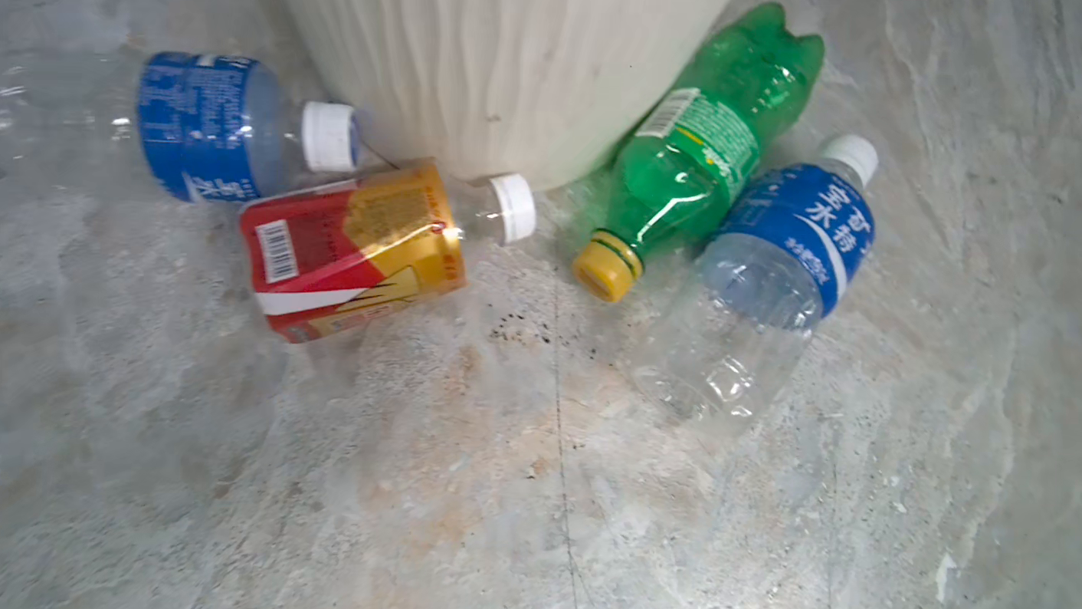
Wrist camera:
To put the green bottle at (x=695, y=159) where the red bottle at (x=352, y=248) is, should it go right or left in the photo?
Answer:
left
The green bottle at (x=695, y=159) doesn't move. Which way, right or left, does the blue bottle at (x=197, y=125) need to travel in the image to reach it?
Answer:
right
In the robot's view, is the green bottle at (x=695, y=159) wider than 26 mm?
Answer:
yes
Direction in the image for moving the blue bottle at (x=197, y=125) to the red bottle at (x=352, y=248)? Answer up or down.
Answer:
down
